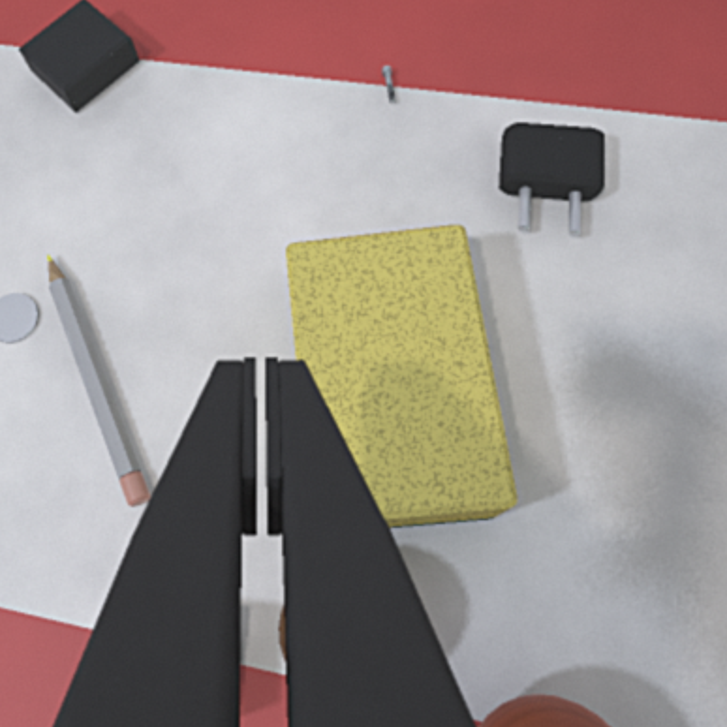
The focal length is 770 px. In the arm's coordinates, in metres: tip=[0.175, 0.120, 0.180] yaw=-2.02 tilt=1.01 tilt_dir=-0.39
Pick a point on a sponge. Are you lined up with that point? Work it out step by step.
Sponge: pixel (406, 369)
Going straight down, the gripper lands at: (299, 489)
Offset right in the image: about 0.038 m
Offset up in the image: about 0.033 m
Image right, in the arm's axes = (cos(yaw), sin(yaw)) = (cos(-2.02), sin(-2.02)) = (-0.434, -0.901)
Image up, in the arm's axes = (-sin(yaw), cos(yaw)) = (0.901, -0.434)
Move = offset right * image right + offset up * image up = 0.038 * (-0.434, -0.901) + 0.033 * (0.901, -0.434) = (0.013, -0.049) m
Target = tip + move = (0.175, 0.120) + (0.013, -0.049) = (0.188, 0.071) m
Distance to move = sqrt(0.013^2 + (-0.049)^2) = 0.051 m
Lined up (within 0.02 m)? 0.051 >= 0.02, so no
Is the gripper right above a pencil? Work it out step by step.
Pencil: pixel (98, 389)
Going straight down, the gripper lands at: (299, 489)
Offset right in the image: about -0.076 m
Offset up in the image: about 0.038 m
Image right, in the arm's axes = (cos(yaw), sin(yaw)) = (cos(-2.02), sin(-2.02)) = (-0.434, -0.901)
Image up, in the arm's axes = (-sin(yaw), cos(yaw)) = (0.901, -0.434)
Move = offset right * image right + offset up * image up = -0.076 * (-0.434, -0.901) + 0.038 * (0.901, -0.434) = (0.067, 0.052) m
Target = tip + move = (0.175, 0.120) + (0.067, 0.052) = (0.242, 0.172) m
Distance to move = sqrt(0.067^2 + 0.052^2) = 0.085 m
Lined up (within 0.02 m)? 0.085 >= 0.02, so no
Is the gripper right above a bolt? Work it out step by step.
Bolt: pixel (389, 83)
Going straight down, the gripper lands at: (299, 489)
Offset right in the image: about 0.044 m
Offset up in the image: about 0.173 m
Image right, in the arm's axes = (cos(yaw), sin(yaw)) = (cos(-2.02), sin(-2.02)) = (-0.434, -0.901)
Image up, in the arm's axes = (-sin(yaw), cos(yaw)) = (0.901, -0.434)
Move = offset right * image right + offset up * image up = 0.044 * (-0.434, -0.901) + 0.173 * (0.901, -0.434) = (0.137, -0.115) m
Target = tip + move = (0.175, 0.120) + (0.137, -0.115) = (0.312, 0.005) m
Distance to move = sqrt(0.137^2 + (-0.115)^2) = 0.179 m
Lined up (within 0.02 m)? 0.179 >= 0.02, so no
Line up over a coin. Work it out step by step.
Coin: pixel (12, 318)
Going straight down, the gripper lands at: (299, 489)
Offset right in the image: about -0.117 m
Offset up in the image: about 0.071 m
Image right, in the arm's axes = (cos(yaw), sin(yaw)) = (cos(-2.02), sin(-2.02)) = (-0.434, -0.901)
Image up, in the arm's axes = (-sin(yaw), cos(yaw)) = (0.901, -0.434)
Move = offset right * image right + offset up * image up = -0.117 * (-0.434, -0.901) + 0.071 * (0.901, -0.434) = (0.115, 0.075) m
Target = tip + move = (0.175, 0.120) + (0.115, 0.075) = (0.290, 0.195) m
Distance to move = sqrt(0.115^2 + 0.075^2) = 0.137 m
Already lined up (within 0.02 m)? 0.137 >= 0.02, so no
